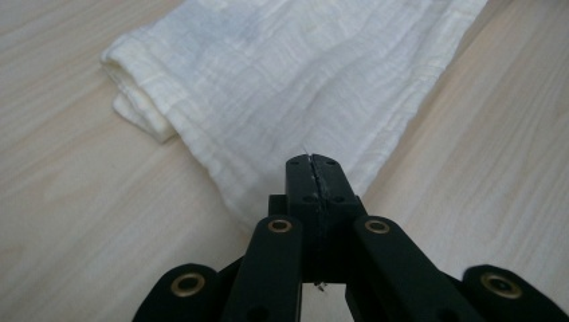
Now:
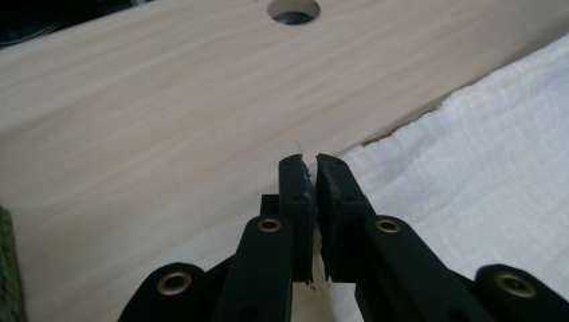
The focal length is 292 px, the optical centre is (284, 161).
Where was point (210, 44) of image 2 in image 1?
out of view
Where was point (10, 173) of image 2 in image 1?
out of view
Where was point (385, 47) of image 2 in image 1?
out of view
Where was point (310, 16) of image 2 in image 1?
out of view
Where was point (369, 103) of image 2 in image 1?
out of view
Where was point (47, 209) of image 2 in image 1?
out of view
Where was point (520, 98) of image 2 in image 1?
out of view
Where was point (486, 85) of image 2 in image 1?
out of view
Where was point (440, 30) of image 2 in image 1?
out of view
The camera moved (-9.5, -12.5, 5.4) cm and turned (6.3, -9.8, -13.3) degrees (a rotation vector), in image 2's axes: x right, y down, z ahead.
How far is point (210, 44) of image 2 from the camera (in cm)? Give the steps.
Match in image 1: out of view, so can't triangulate
Depth ≈ 24.4 cm
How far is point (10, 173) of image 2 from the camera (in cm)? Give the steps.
Match in image 1: out of view, so can't triangulate
Depth ≈ 18.4 cm
